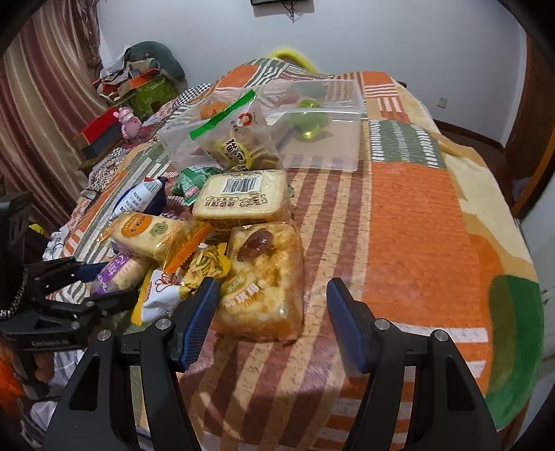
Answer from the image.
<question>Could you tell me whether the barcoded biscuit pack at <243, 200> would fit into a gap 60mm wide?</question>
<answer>no</answer>
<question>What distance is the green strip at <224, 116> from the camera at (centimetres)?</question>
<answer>roughly 17.8cm</answer>
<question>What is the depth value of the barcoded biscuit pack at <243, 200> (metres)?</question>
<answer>roughly 0.157m</answer>
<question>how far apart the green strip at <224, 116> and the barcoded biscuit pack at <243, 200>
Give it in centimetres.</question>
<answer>roughly 9.1cm</answer>
